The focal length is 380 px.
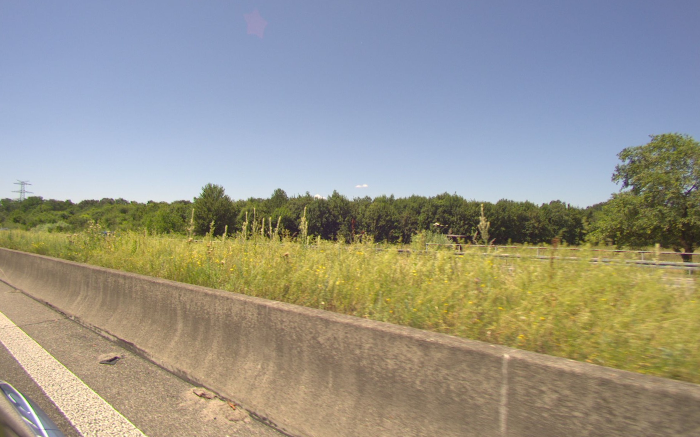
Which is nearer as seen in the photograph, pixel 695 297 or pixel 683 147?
pixel 695 297

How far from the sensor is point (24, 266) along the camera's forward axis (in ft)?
29.9

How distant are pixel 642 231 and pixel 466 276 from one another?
45.1 m

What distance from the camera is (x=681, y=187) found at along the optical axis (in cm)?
3216

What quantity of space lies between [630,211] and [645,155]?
6477 mm

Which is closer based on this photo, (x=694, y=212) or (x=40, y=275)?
(x=40, y=275)

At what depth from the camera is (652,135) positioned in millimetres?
39730

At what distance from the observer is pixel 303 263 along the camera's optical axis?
6.54 m

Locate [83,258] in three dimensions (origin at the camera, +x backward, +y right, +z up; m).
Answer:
(-7.12, -5.05, -0.74)

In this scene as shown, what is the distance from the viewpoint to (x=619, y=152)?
3882 centimetres

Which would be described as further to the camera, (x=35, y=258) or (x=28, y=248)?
(x=28, y=248)

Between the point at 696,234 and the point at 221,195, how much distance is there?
70.6 m

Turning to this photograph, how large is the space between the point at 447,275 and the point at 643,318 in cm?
194

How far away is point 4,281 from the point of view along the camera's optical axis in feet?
32.1

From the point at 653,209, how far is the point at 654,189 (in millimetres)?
1862

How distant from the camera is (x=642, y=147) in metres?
38.9

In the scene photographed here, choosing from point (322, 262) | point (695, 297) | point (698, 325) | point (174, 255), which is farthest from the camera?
point (174, 255)

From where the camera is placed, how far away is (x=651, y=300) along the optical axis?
99.0 inches

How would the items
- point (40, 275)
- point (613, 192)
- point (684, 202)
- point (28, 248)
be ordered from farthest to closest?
point (613, 192) → point (684, 202) → point (28, 248) → point (40, 275)

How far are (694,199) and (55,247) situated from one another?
4168 cm

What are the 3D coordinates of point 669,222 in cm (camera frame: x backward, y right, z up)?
(-3980, 3216, -42)

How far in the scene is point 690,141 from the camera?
35351 millimetres

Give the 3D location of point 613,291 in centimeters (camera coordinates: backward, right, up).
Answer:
(-324, 217, -58)
